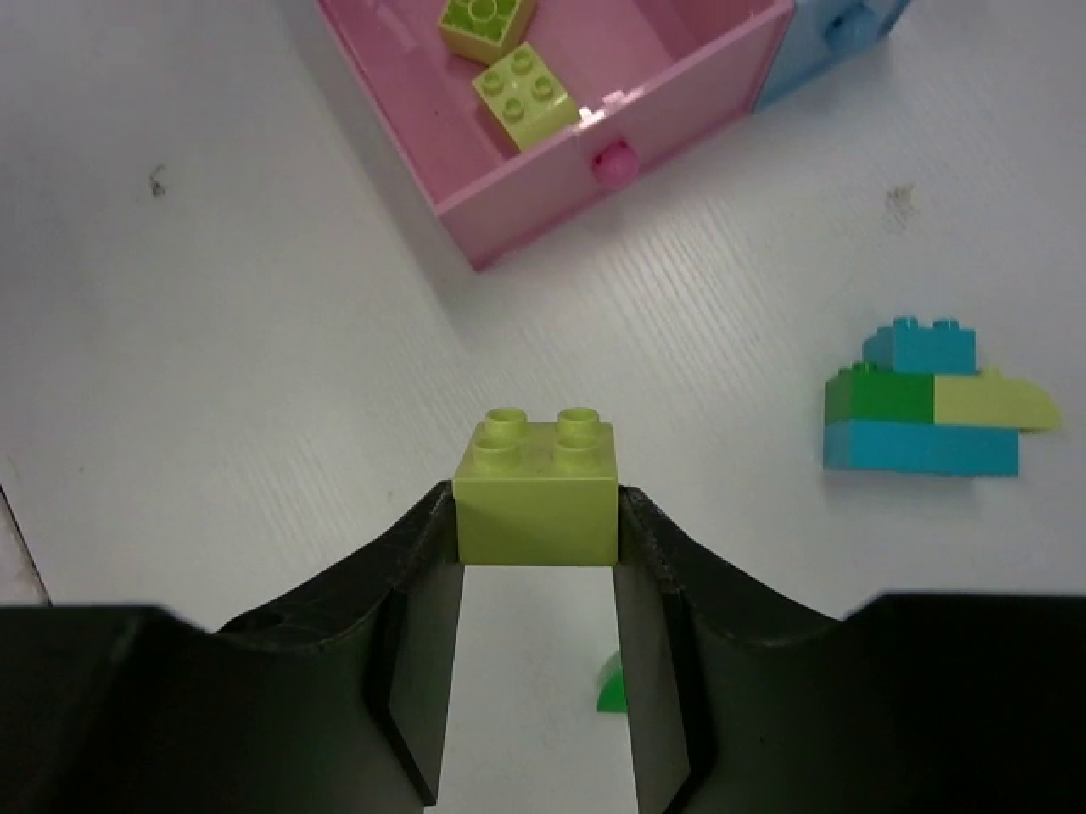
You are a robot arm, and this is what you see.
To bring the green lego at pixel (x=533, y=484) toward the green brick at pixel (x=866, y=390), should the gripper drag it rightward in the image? yes
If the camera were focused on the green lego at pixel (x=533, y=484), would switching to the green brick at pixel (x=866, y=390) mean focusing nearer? no
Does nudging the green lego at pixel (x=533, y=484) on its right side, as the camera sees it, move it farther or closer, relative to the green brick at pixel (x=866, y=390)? farther
